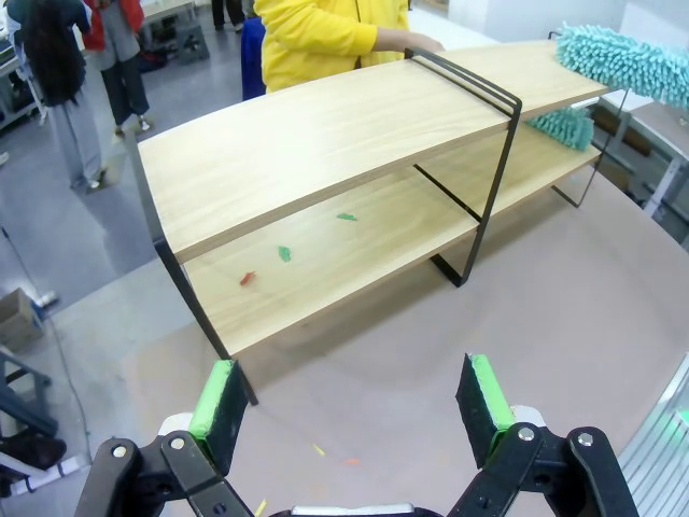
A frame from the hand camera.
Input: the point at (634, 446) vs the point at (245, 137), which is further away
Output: The point at (634, 446)
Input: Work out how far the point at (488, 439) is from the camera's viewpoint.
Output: ~10.3 cm
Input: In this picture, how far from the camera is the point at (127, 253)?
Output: ~187.1 cm
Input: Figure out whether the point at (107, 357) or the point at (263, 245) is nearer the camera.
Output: The point at (263, 245)
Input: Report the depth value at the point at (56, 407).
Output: ~133.3 cm
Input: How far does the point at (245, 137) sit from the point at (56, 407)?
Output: ~171.1 cm
